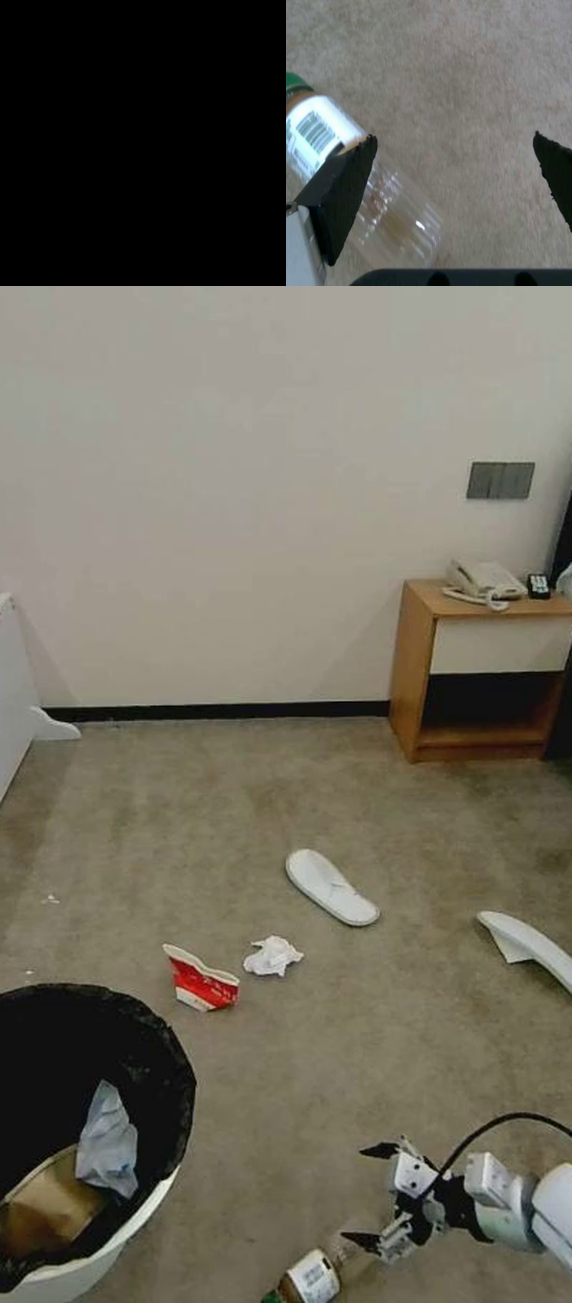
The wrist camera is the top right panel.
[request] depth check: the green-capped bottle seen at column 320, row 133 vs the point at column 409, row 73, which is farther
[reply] The point at column 409, row 73
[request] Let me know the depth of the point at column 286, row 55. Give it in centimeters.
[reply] 22.3cm
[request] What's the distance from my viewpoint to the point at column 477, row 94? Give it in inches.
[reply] 8.6in
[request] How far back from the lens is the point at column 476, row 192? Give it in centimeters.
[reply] 17.9cm
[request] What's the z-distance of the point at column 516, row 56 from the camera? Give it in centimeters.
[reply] 24.6cm
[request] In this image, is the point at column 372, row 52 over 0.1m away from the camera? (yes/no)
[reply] Yes
